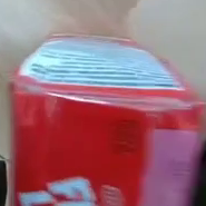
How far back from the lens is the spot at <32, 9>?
0.185 m.
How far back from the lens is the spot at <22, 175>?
0.077 m.
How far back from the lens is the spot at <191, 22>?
0.195 m.
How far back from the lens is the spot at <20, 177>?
0.077 m.
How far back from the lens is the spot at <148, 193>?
0.081 m.
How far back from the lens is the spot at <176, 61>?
0.199 m.
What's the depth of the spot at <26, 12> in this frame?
0.185 m.
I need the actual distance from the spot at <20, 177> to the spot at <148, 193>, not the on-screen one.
0.029 m.
